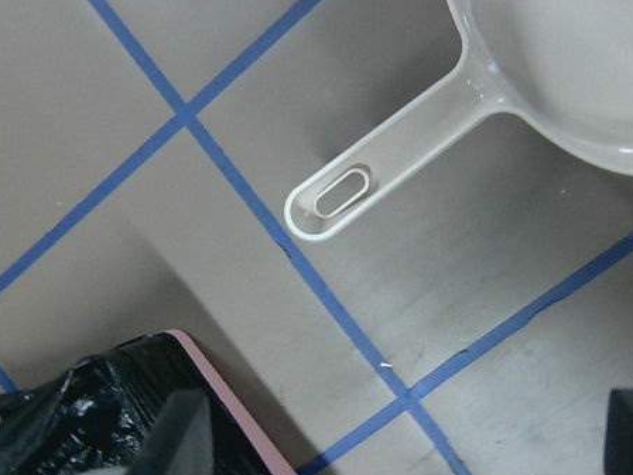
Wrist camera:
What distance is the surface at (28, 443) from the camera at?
39.6 cm
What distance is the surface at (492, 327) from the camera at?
41.0 cm
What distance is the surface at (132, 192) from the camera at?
46.1 cm
